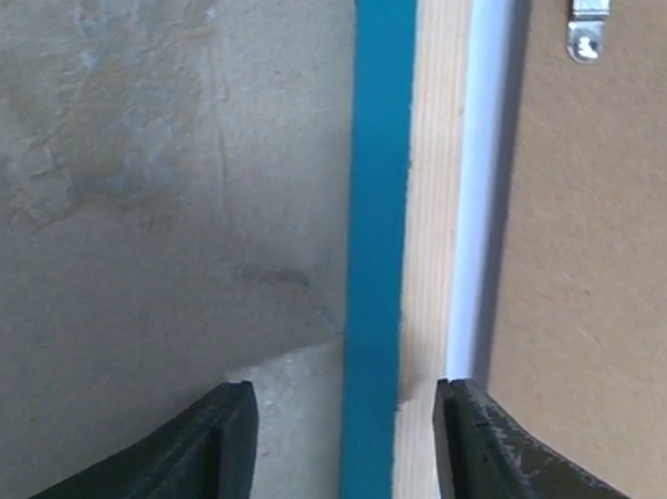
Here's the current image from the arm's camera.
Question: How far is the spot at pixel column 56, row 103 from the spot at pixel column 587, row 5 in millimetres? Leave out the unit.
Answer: 112

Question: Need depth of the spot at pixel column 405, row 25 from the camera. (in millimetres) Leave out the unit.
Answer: 151

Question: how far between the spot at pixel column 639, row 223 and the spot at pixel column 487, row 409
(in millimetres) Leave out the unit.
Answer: 77

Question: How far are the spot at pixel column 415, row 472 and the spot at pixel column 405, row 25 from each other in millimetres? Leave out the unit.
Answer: 107

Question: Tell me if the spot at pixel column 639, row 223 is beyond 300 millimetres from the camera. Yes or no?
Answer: No.

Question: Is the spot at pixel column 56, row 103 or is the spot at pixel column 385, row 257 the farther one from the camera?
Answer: spot at pixel column 385, row 257

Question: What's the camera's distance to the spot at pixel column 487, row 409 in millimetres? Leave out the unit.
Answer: 117

